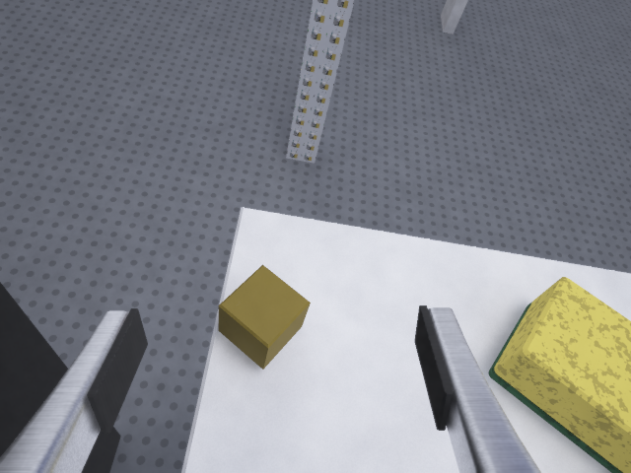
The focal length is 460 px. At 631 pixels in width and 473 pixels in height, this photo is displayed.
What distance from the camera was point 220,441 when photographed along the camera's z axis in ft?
0.755

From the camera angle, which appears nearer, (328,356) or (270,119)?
(328,356)

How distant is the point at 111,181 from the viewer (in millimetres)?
1428

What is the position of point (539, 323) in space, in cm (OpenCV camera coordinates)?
(12.3, 4.8, 25.4)

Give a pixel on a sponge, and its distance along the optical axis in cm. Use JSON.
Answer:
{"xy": [574, 371], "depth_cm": 24.1}

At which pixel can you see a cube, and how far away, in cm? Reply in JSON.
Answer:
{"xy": [261, 315], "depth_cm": 23.5}

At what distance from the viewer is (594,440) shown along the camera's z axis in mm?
248

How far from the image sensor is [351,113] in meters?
1.806

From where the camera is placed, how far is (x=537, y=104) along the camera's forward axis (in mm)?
2059

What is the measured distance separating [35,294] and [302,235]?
113.9 cm

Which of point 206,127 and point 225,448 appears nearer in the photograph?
point 225,448

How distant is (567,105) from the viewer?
2095 millimetres

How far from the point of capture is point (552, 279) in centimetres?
32.6

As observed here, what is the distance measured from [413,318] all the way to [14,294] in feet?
4.001

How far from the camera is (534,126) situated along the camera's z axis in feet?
6.444

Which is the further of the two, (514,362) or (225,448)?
(514,362)

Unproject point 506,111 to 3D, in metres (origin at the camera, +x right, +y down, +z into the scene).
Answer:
(0.819, -0.535, 1.989)

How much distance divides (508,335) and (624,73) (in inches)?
105.01

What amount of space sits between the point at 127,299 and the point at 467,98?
5.196 feet
